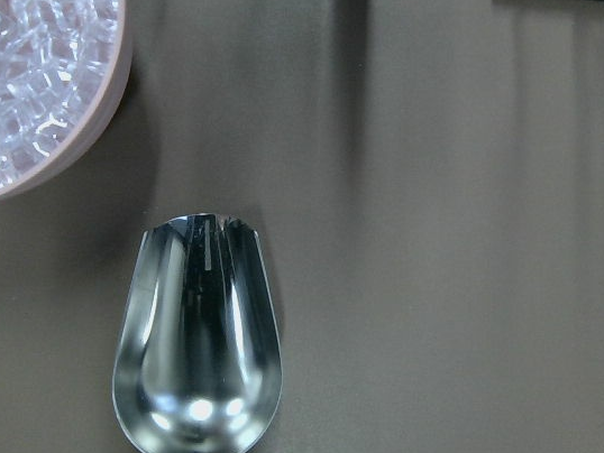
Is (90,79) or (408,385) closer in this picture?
(90,79)

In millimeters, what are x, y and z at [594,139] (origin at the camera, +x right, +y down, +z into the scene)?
(198, -59, 347)

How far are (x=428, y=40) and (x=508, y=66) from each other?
0.057 meters

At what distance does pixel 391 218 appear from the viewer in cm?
34.4

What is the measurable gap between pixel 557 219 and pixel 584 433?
0.474 feet

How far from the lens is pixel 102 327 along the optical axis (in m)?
0.339

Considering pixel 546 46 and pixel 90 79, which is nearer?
pixel 90 79

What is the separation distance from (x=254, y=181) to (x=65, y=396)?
0.185 m

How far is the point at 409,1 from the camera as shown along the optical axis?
346 mm

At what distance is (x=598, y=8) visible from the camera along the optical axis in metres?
0.348

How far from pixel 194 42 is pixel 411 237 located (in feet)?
0.633

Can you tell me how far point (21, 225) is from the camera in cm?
34.0

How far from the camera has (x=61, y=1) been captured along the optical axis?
0.299 m

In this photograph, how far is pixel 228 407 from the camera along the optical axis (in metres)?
0.308

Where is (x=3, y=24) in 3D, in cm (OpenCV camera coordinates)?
(-17.0, -11.6, 29.7)

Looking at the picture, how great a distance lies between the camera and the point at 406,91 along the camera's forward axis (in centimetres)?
34.5

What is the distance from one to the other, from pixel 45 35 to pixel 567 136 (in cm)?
33.3

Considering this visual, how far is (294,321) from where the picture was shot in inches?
13.46

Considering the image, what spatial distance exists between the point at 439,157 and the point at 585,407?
0.636 ft

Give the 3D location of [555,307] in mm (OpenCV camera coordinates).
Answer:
(169, 55, 345)

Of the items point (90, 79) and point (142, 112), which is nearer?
point (90, 79)
